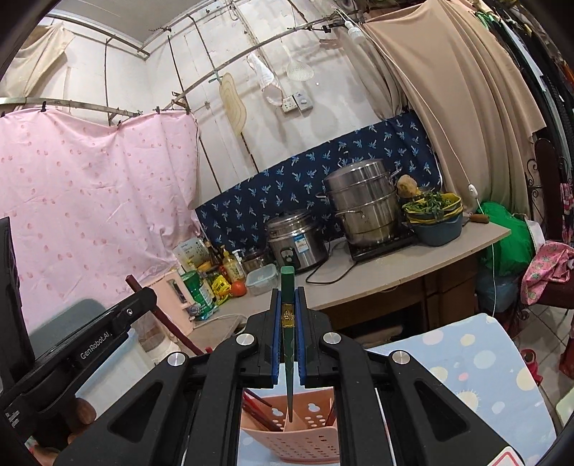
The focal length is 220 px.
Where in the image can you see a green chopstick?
(288, 341)

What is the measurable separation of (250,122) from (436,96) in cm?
109.6

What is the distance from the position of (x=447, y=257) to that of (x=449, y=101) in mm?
826

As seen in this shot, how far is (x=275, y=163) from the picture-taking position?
1.284m

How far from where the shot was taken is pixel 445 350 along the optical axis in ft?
1.072

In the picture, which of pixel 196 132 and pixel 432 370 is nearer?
pixel 432 370

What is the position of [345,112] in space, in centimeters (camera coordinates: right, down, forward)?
(33.7, -76.7, 113.3)

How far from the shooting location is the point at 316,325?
8.8 cm

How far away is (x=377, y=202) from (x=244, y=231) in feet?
2.719

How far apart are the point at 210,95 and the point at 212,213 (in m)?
0.825

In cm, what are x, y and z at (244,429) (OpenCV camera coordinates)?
(-5.8, 25.0, 21.2)

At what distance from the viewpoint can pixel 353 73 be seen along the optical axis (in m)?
1.047

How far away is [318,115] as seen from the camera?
3.820 feet

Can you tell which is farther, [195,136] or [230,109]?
[195,136]

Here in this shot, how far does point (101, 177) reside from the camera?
0.704 meters

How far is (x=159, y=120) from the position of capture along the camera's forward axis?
3.334 feet

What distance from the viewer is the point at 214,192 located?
1392 millimetres

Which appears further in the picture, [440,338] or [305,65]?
[305,65]
